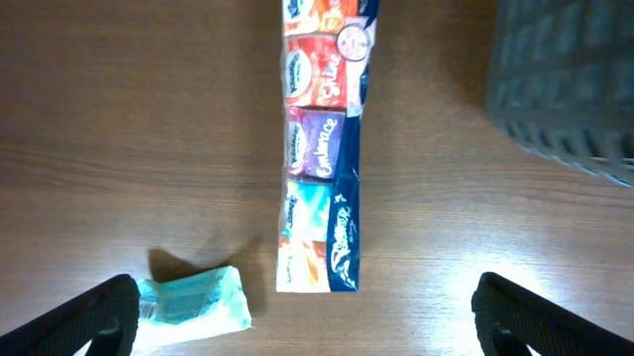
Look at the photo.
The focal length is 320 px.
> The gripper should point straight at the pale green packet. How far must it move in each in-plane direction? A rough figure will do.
0.12 m to the left, 0.17 m down
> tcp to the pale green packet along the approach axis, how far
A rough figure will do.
0.15 m
